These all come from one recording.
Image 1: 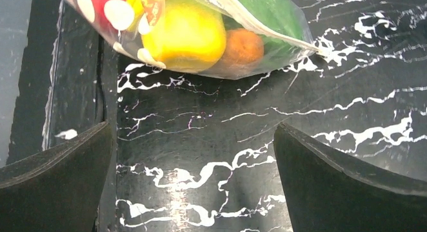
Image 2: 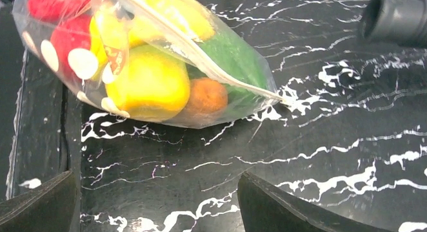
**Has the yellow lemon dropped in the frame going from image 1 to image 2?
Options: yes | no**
yes

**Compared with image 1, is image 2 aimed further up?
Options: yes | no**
yes

